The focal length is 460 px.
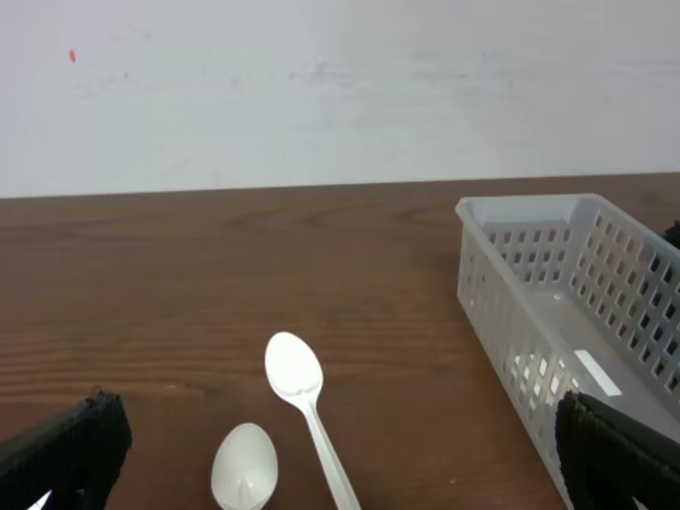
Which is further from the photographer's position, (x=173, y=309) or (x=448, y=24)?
(x=448, y=24)

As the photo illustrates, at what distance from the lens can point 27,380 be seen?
12.59 inches

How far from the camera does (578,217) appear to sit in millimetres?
381

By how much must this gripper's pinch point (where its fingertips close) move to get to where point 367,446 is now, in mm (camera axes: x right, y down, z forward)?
(19, 83, 185)

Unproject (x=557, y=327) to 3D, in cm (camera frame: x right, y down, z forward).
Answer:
(17.8, 6.0, 37.6)

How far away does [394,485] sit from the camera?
10.19 inches

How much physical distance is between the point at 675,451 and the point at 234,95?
0.534m

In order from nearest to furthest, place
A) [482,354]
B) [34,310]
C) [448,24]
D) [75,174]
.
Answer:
[482,354]
[34,310]
[448,24]
[75,174]

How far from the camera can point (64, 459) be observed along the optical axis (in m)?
0.074

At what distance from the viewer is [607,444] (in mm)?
78

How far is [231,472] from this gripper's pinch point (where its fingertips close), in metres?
0.195

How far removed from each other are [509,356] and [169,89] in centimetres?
45.0

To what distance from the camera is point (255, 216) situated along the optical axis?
0.543m

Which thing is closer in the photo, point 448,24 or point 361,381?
point 361,381

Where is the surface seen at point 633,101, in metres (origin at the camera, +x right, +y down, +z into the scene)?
(0.383, -0.200, 0.597)

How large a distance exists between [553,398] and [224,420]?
0.198 meters

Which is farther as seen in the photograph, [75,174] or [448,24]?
[75,174]

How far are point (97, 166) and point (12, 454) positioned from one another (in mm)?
570

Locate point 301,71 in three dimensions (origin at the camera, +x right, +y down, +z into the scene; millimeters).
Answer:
(-44, -209, 522)

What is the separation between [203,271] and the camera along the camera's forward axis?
17.34 inches

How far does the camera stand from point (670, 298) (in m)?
0.307

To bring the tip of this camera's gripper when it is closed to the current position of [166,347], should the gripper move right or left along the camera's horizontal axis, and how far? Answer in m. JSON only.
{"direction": "left", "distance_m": 0.131}

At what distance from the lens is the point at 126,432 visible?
9.8 cm

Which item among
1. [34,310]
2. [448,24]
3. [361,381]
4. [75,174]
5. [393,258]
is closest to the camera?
[361,381]

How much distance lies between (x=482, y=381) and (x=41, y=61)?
542 millimetres

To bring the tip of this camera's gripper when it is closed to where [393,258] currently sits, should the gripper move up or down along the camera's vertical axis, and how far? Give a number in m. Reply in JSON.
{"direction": "up", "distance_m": 0.030}

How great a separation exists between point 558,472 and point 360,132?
1.407 ft
